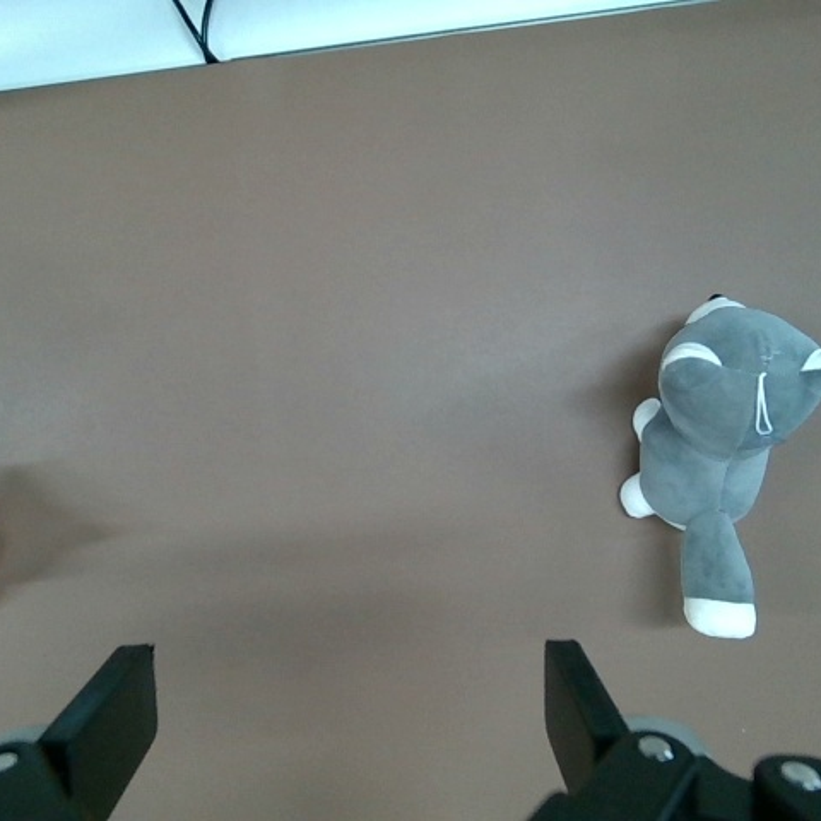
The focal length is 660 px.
Measured left/right from the fingertips, the grey husky plush at column 727, row 450 sits 0.273 m right.
The grey husky plush at column 727, row 450 has a depth from the camera of 0.511 m.
